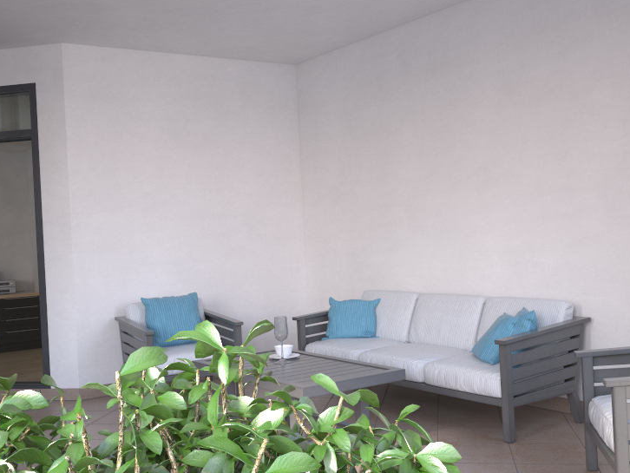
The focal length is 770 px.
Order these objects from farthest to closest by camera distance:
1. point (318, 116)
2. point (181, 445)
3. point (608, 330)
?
point (318, 116) > point (608, 330) > point (181, 445)

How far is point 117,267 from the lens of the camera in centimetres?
637

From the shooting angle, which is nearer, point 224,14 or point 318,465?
point 318,465

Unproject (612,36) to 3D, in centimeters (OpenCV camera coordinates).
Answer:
(180, -121, 475)

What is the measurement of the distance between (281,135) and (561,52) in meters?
3.01

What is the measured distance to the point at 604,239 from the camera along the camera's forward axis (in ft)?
15.9

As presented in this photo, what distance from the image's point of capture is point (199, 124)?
6.85 meters

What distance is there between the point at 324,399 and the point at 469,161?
2.08 m

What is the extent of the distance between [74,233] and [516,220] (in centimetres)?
344

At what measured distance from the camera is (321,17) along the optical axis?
5.88 m

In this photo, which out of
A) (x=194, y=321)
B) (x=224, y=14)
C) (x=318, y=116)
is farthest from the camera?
(x=318, y=116)

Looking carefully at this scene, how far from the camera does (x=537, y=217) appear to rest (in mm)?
5247

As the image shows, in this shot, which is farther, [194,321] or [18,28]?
[194,321]

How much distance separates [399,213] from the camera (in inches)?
250

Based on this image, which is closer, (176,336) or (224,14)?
(176,336)

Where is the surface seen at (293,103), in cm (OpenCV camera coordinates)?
(-21, -129, 745)

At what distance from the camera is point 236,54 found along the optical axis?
6886mm

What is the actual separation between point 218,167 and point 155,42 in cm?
126

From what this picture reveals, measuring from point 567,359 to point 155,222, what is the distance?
3.53 metres

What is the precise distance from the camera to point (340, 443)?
85cm

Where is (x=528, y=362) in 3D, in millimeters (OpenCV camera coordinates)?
(1303, 771, 4778)

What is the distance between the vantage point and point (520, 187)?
536 cm

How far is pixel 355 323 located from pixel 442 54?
218cm
